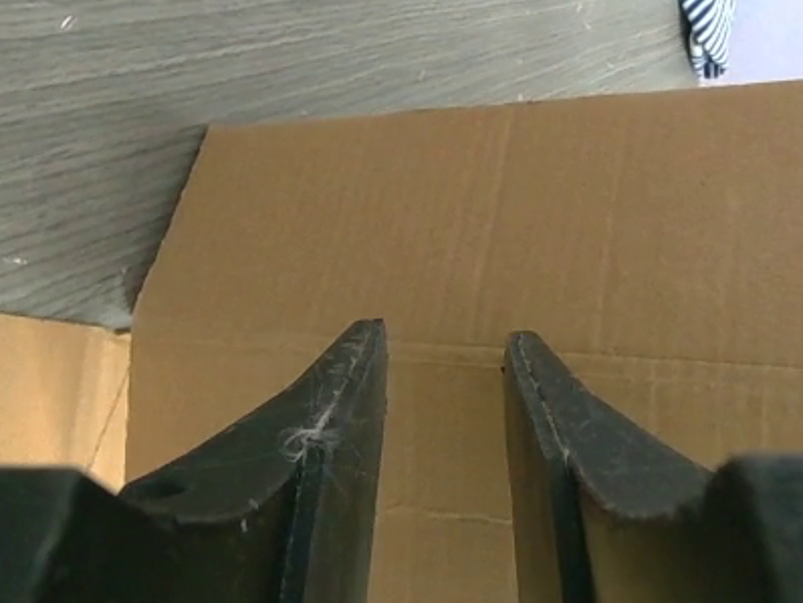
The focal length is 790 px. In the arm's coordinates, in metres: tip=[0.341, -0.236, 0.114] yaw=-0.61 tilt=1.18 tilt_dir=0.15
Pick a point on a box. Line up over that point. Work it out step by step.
Box: at (777, 267)
Spot straight below the gripper: (90, 268)
Gap right in the picture: about 0.024 m
Gap up in the picture: about 0.014 m
Picture right, in the arm's axes = (cos(yaw), sin(yaw)) = (cos(-0.61), sin(-0.61)) = (0.820, -0.573)
Picture up, in the arm's axes = (-sin(yaw), cos(yaw)) = (0.573, 0.820)
Move = gap right * picture right + gap up * picture up = 0.024 * (0.820, -0.573) + 0.014 * (0.573, 0.820) = (0.028, -0.002) m
Target = tip + move = (0.341, -0.236) + (0.028, -0.002) = (0.369, -0.238) m
Distance to move = sqrt(0.028^2 + (-0.002)^2) = 0.028 m
Lined up already (within 0.02 m)? 0.028 >= 0.02, so no
